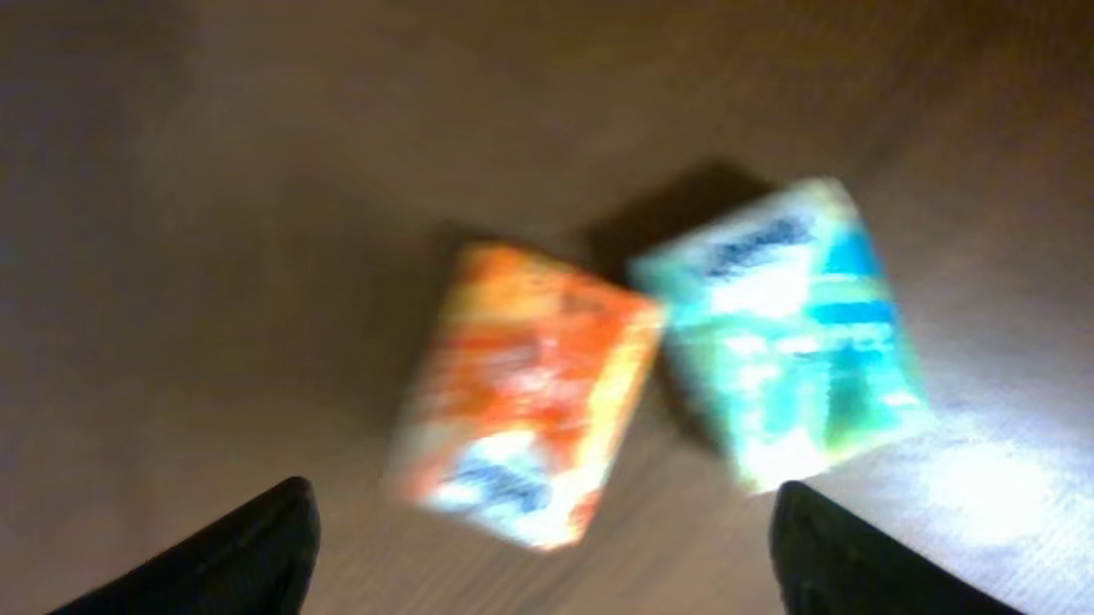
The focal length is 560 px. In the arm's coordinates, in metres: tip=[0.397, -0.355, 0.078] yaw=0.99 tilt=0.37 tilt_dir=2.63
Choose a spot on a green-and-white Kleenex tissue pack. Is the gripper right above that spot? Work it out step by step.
Green-and-white Kleenex tissue pack: pixel (792, 359)
Where the gripper would land: (548, 412)
Error right in the picture ≈ 0.069 m
Error up in the picture ≈ 0.018 m
Picture right, in the arm's axes = (cos(yaw), sin(yaw)) = (cos(0.99), sin(0.99)) = (0.549, 0.836)
Picture up, in the arm's axes = (-sin(yaw), cos(yaw)) = (-0.836, 0.549)
Move = error right × picture right + error up × picture up = 0.069 × (0.549, 0.836) + 0.018 × (-0.836, 0.549) = (0.023, 0.068) m
Target = tip + move = (0.397, -0.355) + (0.023, 0.068) = (0.420, -0.287) m
Length of the move = √(0.023² + 0.068²) = 0.072 m
Lined up (within 0.02 m)? 0.072 ≥ 0.02, so no
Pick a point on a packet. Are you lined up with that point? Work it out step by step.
Packet: pixel (522, 404)
Where the gripper would land: (548, 412)
Error right in the picture ≈ -0.008 m
Error up in the picture ≈ 0.003 m
Picture right, in the arm's axes = (cos(yaw), sin(yaw)) = (cos(0.99), sin(0.99)) = (0.549, 0.836)
Picture up, in the arm's axes = (-sin(yaw), cos(yaw)) = (-0.836, 0.549)
Move = error right × picture right + error up × picture up = -0.008 × (0.549, 0.836) + 0.003 × (-0.836, 0.549) = (-0.007, -0.005) m
Target = tip + move = (0.397, -0.355) + (-0.007, -0.005) = (0.390, -0.360) m
Length of the move = √((-0.007)² + (-0.005)²) = 0.009 m
Lined up (within 0.02 m)? 0.009 < 0.02, so yes
